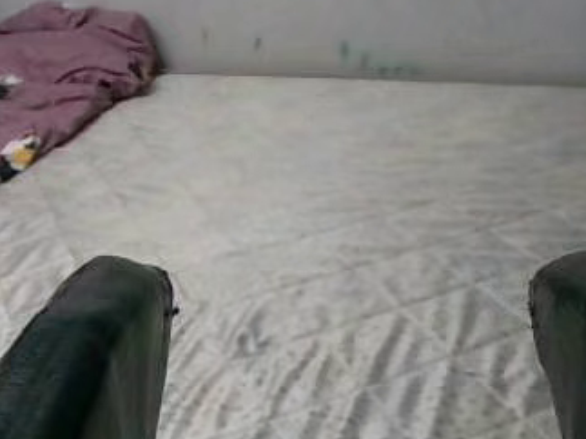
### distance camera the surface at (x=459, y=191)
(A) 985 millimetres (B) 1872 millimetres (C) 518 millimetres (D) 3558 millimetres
(A)

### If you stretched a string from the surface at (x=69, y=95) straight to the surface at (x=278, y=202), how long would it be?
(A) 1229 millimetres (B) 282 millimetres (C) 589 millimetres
(C)

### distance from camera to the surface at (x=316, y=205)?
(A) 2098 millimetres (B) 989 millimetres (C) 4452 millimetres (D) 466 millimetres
(B)

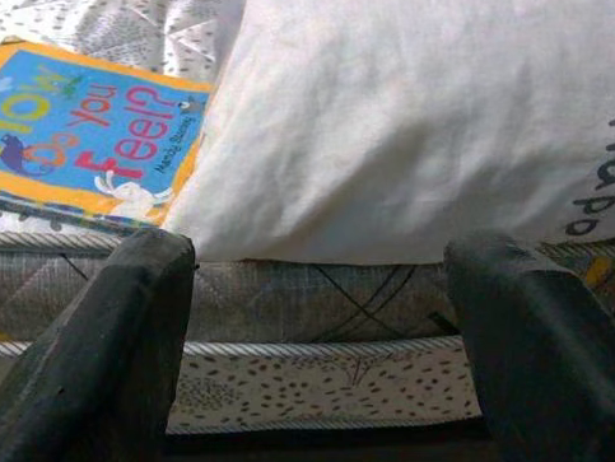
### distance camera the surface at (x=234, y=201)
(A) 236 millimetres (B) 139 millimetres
(A)

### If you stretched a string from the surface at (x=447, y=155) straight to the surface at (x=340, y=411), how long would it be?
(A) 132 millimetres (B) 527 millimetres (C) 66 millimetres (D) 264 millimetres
(D)

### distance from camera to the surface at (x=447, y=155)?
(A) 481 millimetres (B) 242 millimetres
(B)

